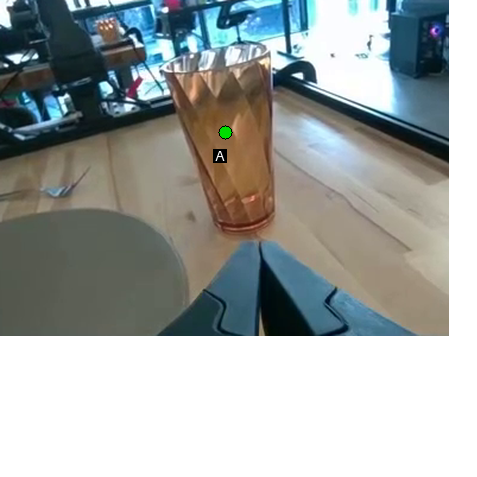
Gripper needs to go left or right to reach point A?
Left.
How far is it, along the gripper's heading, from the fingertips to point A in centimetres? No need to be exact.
22 cm.
